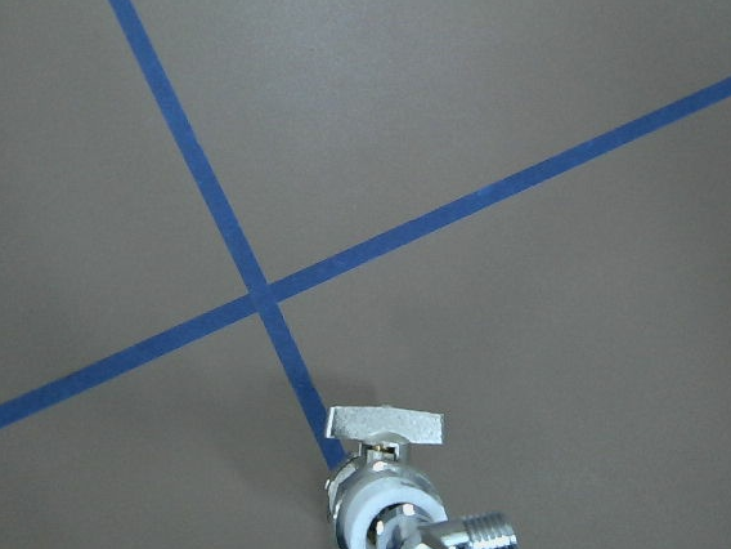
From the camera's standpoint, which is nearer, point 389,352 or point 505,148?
point 389,352

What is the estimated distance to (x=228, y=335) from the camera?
285mm

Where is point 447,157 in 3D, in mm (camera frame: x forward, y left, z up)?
(311, -43, 61)

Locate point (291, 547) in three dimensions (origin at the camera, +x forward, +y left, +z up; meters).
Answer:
(0.274, 0.034, -0.126)

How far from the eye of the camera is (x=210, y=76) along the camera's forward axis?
0.992 feet

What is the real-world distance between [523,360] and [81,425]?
0.213 metres

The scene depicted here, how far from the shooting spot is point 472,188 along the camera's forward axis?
310 millimetres

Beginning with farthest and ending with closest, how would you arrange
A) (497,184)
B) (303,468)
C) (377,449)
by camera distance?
(497,184) → (303,468) → (377,449)

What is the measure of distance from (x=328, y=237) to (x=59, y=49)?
0.532 feet

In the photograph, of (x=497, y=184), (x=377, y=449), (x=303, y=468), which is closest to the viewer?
(x=377, y=449)

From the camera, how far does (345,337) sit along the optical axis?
29.1 centimetres

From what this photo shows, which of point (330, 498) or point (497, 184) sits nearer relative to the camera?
point (330, 498)

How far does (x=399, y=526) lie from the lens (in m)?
0.185

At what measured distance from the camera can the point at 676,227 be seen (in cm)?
32.0

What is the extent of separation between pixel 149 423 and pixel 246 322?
0.063 meters

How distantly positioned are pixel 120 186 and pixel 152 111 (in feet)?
0.134

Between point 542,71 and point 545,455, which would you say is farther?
point 542,71

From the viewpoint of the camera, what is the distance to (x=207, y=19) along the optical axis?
1.007ft

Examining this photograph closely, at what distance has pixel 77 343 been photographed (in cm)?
27.6

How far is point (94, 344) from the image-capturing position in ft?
0.909

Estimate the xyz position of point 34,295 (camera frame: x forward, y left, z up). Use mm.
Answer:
(277, 155, -10)

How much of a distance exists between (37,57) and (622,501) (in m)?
0.364

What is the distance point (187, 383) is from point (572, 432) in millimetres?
191
